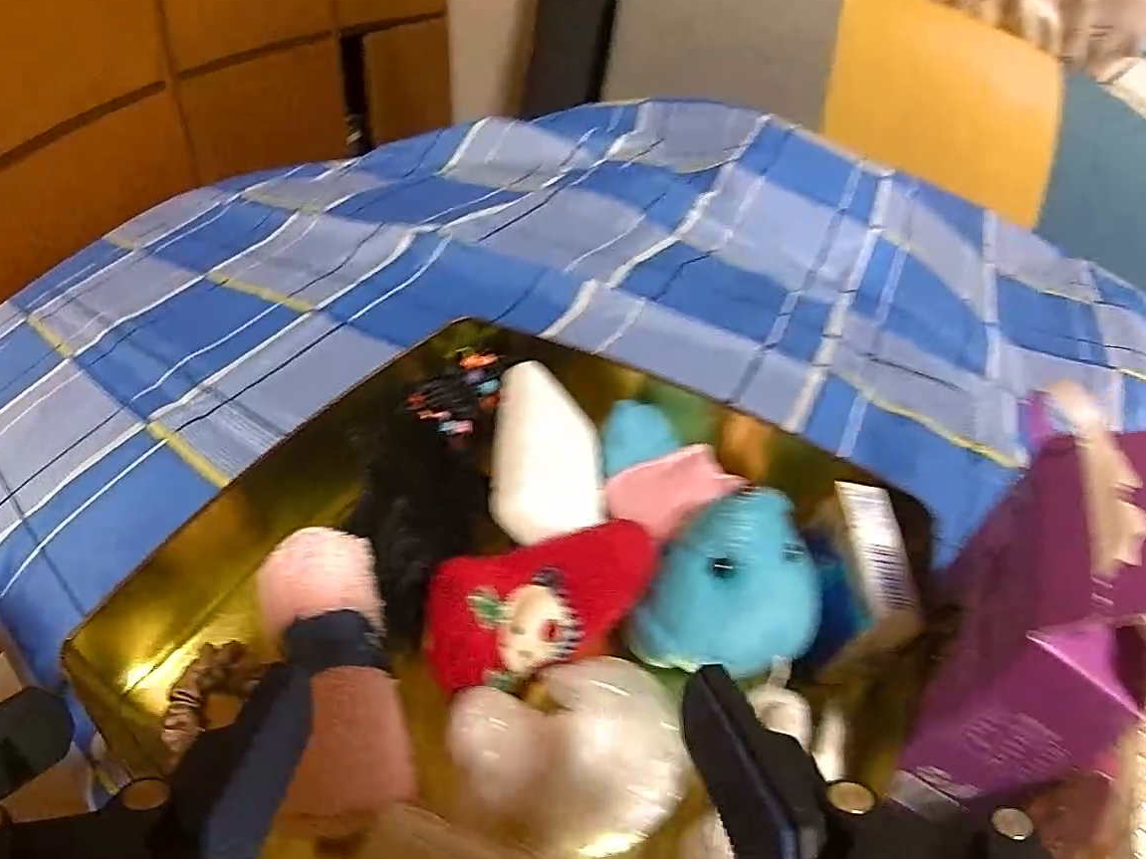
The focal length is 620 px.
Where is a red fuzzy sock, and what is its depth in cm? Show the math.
Position in the image: (508, 616)
Edges: (426, 638), (649, 584)
Apparent span = √((649 − 426)² + (638 − 584)²) = 229 px
Real span ≈ 8.5 cm
Depth = focal length × real span / apparent span = 620 × 8.5 / 229 = 23.0 cm
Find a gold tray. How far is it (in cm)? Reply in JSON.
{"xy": [192, 593], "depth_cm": 24.7}
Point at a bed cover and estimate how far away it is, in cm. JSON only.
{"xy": [712, 248], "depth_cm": 51.4}
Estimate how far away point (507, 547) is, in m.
0.253
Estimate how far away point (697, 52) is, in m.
0.756
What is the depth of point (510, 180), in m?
0.629
